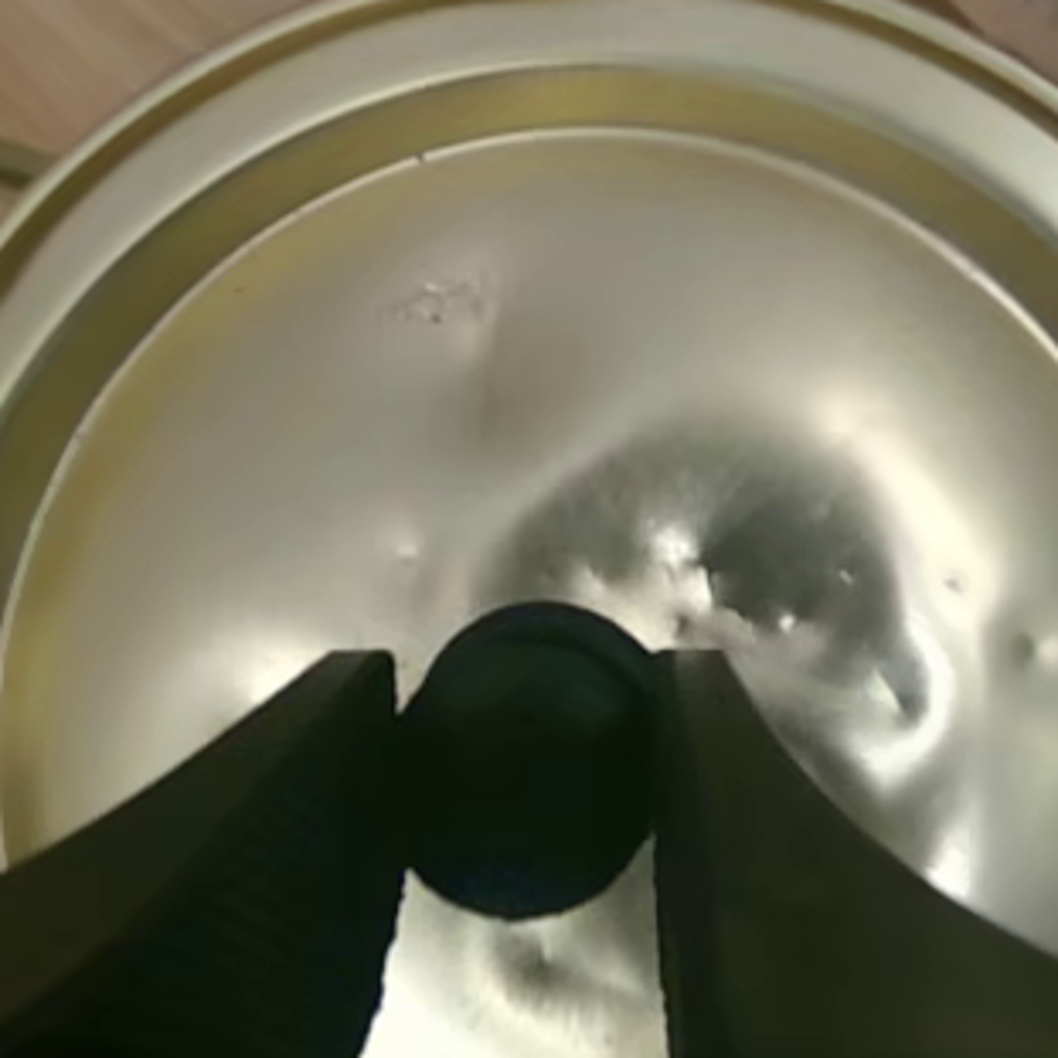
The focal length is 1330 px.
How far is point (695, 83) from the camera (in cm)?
15.1
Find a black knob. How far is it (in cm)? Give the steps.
Location: (532, 760)
Edges: (529, 607), (529, 920)
Apparent size = 920 - 607 = 313 px
Physical size: about 2.9 cm
Depth = focal length * physical size / apparent size = 1330 * 2.9 / 313 = 12.3 cm
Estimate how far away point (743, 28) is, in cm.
15.0
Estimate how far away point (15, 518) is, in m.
0.153
